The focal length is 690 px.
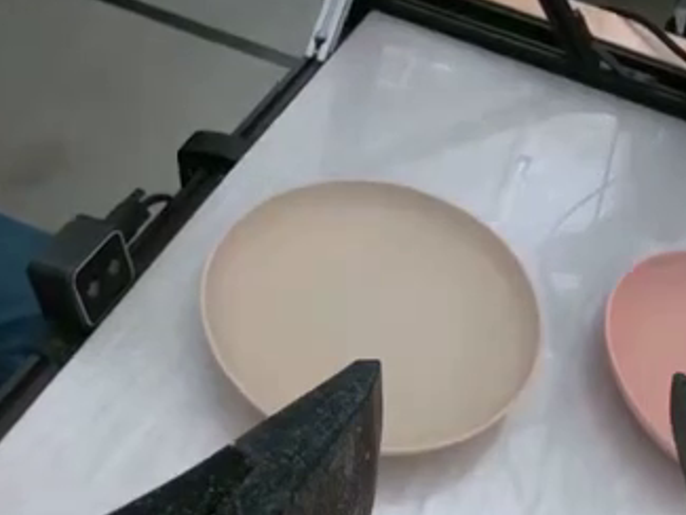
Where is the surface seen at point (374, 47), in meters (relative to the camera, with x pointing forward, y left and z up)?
(0.634, -0.031, 0.192)

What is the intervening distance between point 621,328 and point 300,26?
1911 mm

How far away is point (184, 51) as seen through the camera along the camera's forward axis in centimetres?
199.3

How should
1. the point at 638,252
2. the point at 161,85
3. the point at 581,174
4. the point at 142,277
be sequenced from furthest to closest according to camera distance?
the point at 161,85 > the point at 581,174 > the point at 638,252 > the point at 142,277

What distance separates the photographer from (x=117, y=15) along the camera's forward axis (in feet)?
6.83

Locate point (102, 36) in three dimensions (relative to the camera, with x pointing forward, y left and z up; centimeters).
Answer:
(199.6, 64.3, 60.1)

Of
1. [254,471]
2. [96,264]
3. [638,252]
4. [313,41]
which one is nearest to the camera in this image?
[254,471]

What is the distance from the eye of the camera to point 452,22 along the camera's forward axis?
66.3 centimetres

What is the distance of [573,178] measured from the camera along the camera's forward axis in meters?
0.54

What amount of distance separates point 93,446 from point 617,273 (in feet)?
1.14

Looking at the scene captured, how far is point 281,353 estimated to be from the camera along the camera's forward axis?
0.38 meters

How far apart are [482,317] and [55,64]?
1.76 m

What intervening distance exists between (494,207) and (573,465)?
0.677ft

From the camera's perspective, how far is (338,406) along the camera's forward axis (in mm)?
88

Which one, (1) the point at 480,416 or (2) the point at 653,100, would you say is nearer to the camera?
(1) the point at 480,416

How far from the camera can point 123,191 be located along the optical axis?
1.58 metres

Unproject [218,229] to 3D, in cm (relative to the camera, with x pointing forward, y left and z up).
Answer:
(45.6, 7.7, 1.8)

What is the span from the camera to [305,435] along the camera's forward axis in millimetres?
79

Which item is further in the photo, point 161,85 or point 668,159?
point 161,85

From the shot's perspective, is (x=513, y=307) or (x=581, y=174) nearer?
(x=513, y=307)

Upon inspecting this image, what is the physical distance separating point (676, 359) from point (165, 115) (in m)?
1.57

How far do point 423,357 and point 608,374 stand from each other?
0.12 metres

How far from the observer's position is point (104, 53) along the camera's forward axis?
76.42 inches
